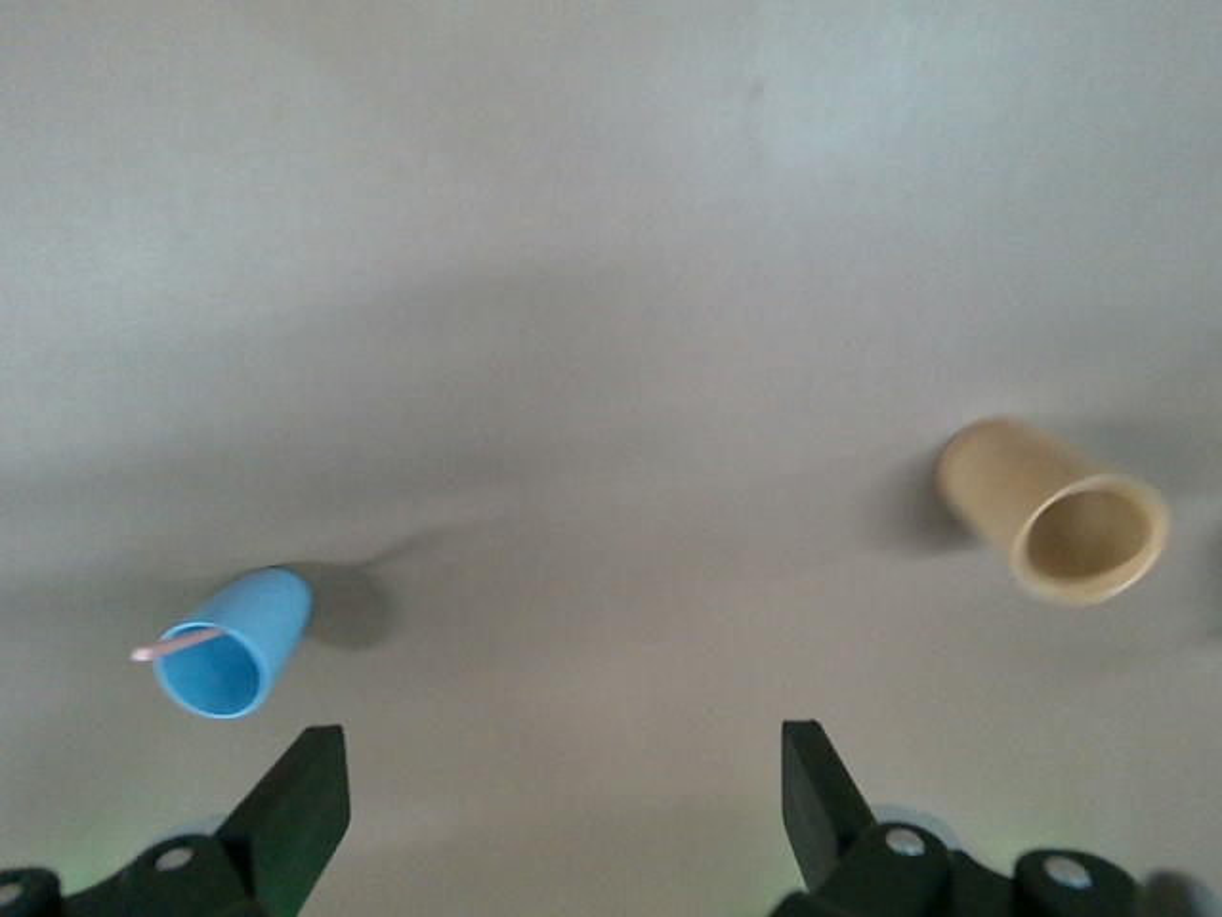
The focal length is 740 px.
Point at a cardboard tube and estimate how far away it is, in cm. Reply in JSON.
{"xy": [1079, 530], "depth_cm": 47.1}
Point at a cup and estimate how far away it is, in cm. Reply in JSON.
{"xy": [222, 677], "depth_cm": 54.9}
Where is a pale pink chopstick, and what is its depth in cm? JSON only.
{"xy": [193, 639], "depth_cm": 50.0}
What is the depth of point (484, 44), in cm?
45.7
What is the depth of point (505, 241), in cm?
49.9
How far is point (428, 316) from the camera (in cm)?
51.9
